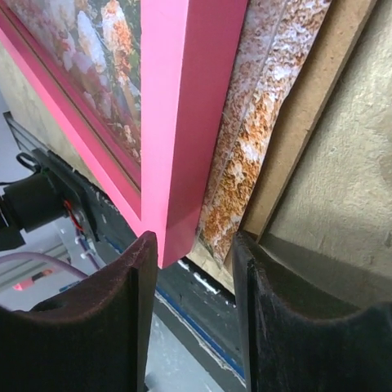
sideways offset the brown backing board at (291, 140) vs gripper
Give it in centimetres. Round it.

Roughly 3 centimetres to the right.

